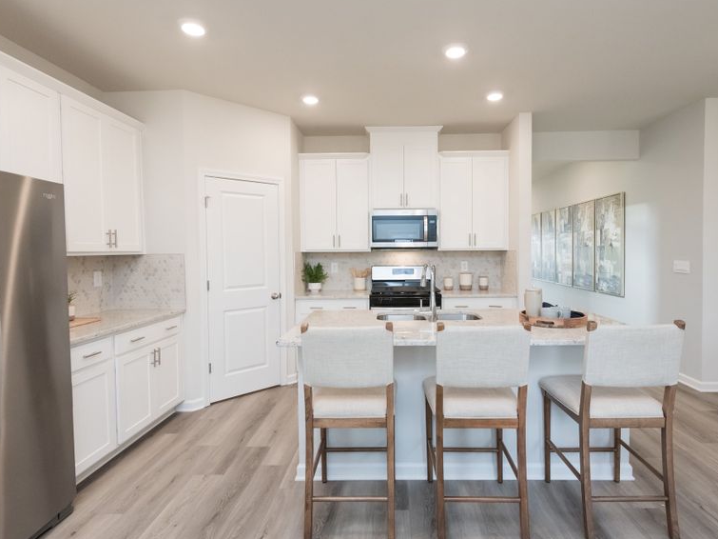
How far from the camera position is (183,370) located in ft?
11.3

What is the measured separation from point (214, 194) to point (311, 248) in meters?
1.19

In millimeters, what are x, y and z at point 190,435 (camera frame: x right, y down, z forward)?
(-1250, 1241, 3030)

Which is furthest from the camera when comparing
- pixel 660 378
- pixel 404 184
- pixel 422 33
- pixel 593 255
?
pixel 593 255

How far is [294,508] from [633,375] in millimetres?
1827

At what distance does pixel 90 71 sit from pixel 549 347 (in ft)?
12.6

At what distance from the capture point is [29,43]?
269 centimetres

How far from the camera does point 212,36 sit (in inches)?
99.7

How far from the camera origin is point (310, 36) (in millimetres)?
2495

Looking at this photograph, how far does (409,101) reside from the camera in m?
3.53

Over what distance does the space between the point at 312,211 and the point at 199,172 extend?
4.14ft

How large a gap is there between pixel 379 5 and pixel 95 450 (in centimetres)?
306

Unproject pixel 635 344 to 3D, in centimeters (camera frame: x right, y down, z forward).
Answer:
(125, 34, 168)

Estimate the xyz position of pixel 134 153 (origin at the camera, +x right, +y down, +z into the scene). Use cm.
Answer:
(-183, -95, 331)

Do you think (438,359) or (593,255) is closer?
(438,359)

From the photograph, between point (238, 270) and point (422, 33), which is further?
point (238, 270)

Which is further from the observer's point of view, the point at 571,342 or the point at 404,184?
the point at 404,184

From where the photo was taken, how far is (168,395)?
3225mm

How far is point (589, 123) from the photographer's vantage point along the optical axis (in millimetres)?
4126

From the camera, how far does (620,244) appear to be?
4.70 metres

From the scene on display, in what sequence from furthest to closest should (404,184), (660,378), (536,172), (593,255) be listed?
(536,172) → (593,255) → (404,184) → (660,378)

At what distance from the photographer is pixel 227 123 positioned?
362 centimetres

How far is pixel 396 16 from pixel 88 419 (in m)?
2.95
